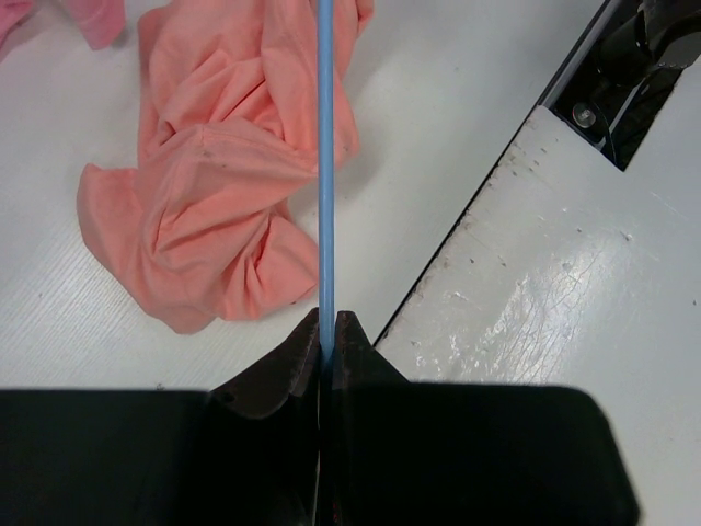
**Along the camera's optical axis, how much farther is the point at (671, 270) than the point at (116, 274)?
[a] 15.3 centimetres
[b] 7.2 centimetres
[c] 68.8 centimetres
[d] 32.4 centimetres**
a

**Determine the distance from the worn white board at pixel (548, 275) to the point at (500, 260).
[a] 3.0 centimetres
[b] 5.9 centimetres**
b

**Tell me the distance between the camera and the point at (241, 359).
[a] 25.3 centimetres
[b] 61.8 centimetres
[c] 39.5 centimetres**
c

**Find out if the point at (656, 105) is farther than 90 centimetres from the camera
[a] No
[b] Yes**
a

